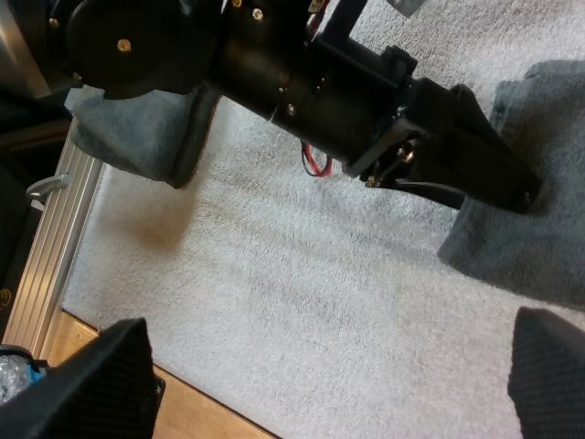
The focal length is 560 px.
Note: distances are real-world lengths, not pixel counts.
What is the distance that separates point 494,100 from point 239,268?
0.797 feet

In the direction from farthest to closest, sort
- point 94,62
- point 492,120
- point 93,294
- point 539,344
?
point 93,294
point 492,120
point 94,62
point 539,344

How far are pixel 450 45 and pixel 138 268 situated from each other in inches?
14.16

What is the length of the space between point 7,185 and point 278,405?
3.142 feet

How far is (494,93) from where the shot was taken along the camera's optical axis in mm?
375

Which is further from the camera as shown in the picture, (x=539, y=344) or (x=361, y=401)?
(x=361, y=401)

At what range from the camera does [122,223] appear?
23.52 inches

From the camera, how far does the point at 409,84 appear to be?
268 millimetres

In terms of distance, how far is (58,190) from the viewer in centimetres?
66.3

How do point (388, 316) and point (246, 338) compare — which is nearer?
point (388, 316)

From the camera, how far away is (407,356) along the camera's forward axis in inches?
14.61

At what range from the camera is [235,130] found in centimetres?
52.1

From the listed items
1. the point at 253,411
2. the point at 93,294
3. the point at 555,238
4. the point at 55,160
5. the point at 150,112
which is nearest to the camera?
the point at 555,238

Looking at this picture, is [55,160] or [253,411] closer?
[253,411]

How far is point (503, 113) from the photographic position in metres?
0.362

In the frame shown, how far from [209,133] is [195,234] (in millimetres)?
99

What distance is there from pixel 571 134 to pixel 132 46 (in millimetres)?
254

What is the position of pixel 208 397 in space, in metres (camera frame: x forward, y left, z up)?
(0.470, 0.076, -0.142)

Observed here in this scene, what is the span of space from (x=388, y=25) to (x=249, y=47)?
8.03 inches

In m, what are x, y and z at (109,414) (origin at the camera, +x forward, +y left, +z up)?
(0.086, 0.029, -0.029)

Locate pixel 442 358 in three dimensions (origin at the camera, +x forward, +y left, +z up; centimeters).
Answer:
(35.6, -9.1, -8.3)

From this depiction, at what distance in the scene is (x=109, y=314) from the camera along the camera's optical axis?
57.9 cm

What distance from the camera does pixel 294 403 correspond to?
0.418 meters
